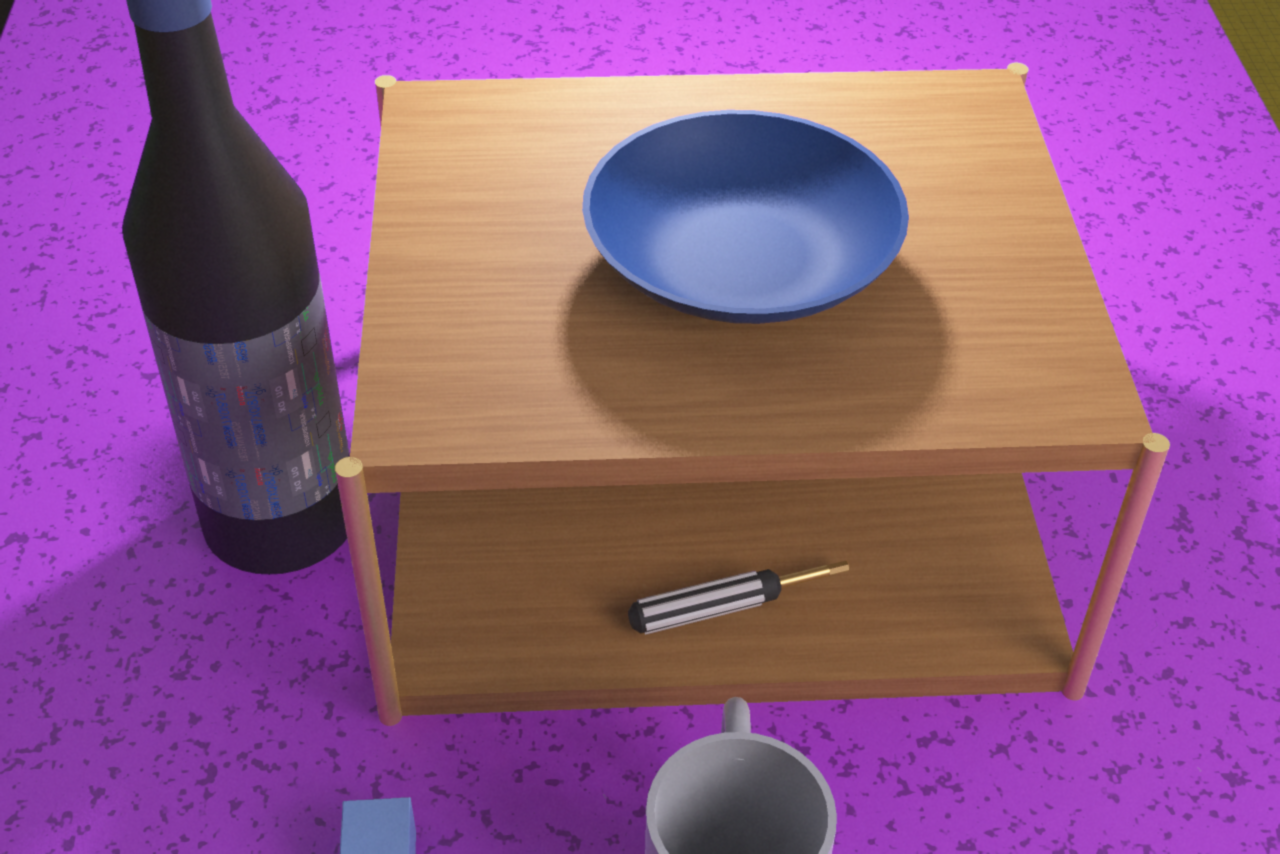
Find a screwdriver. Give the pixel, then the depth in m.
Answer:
(718,597), 0.754 m

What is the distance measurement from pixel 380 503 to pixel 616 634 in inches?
5.90

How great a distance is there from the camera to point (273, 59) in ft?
3.611

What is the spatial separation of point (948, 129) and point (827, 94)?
0.061 meters

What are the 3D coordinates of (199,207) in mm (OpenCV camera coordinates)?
(-172, -86, 653)

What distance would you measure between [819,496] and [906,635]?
91 millimetres

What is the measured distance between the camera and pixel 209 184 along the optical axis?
650 mm

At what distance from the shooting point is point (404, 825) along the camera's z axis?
0.672 m

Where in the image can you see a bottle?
(233,307)

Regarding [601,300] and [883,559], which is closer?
[601,300]

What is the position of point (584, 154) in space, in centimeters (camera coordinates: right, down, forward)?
(-2.5, -12.4, 76.2)

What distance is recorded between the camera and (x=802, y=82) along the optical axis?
80.4 centimetres

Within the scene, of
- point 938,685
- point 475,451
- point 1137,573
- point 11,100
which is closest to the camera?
point 475,451

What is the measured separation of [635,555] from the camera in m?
0.789

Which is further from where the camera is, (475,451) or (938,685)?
(938,685)

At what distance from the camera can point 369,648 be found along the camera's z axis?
699 millimetres

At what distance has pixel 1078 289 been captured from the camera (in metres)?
0.700

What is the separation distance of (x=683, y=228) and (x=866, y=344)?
10.0 cm

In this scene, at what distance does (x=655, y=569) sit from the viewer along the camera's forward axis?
783 mm
